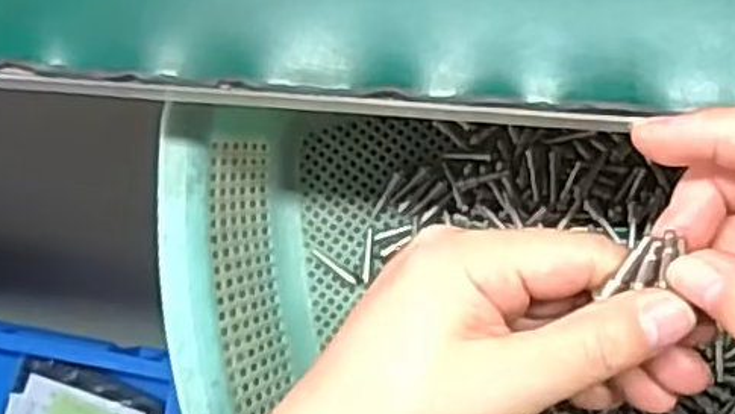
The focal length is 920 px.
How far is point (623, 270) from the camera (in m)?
0.246
